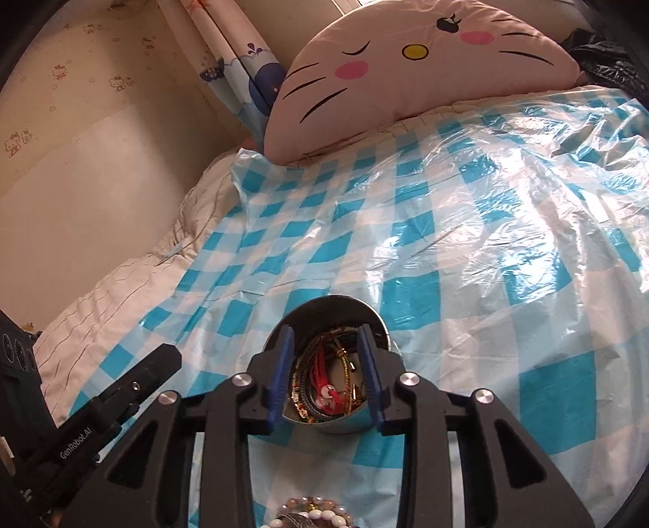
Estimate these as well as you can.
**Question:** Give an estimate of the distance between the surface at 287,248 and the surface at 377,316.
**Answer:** 27.2 centimeters

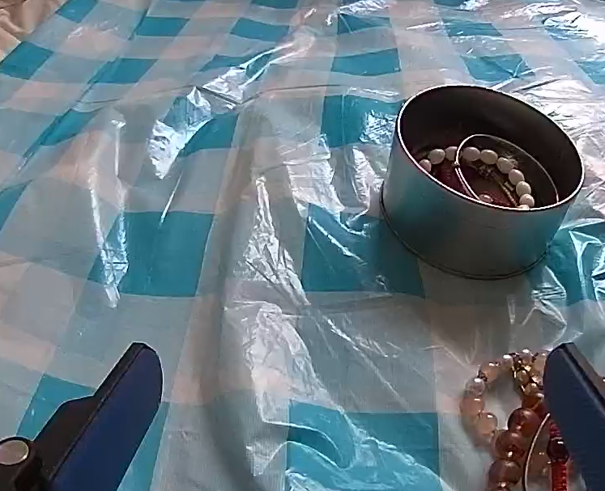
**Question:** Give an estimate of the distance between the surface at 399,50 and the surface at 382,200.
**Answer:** 20.7 centimeters

